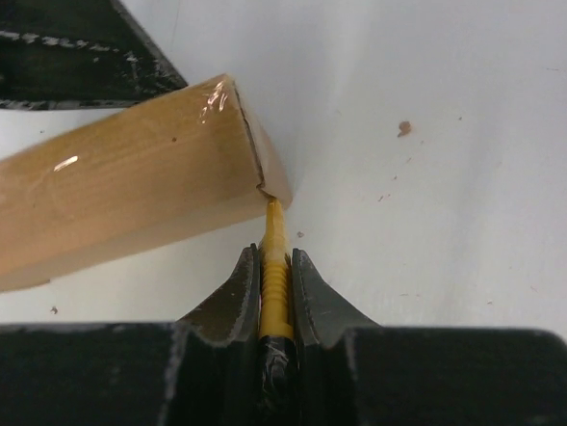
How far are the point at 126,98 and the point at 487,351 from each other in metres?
0.17

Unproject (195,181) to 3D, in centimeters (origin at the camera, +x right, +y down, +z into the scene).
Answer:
(-3.7, -1.3, 16.1)

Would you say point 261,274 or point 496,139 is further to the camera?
point 496,139

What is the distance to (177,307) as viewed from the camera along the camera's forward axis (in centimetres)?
24.7

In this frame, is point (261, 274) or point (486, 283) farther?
point (486, 283)

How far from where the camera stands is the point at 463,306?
0.731ft

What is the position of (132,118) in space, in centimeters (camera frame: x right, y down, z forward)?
(-6.6, -4.1, 16.4)

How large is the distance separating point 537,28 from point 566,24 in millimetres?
17

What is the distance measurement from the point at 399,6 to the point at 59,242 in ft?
0.85

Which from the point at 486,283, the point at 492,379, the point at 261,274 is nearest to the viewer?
the point at 492,379

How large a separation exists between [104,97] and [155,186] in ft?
0.14

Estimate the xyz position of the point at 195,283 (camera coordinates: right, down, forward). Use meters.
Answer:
(-0.058, 0.047, 0.249)

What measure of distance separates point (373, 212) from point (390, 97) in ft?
0.26

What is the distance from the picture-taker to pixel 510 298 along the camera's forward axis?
0.22m

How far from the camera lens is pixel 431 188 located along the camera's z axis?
0.24 m

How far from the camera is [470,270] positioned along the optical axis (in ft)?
0.74

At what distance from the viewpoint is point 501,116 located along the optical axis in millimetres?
240

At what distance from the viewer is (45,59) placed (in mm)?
134

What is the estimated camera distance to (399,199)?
240 millimetres

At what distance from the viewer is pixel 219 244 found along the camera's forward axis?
0.824 ft

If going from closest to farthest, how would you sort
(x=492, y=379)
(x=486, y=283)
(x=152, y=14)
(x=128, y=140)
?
1. (x=492, y=379)
2. (x=128, y=140)
3. (x=486, y=283)
4. (x=152, y=14)

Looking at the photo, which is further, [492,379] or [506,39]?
[506,39]

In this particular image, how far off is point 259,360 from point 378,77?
0.730 ft
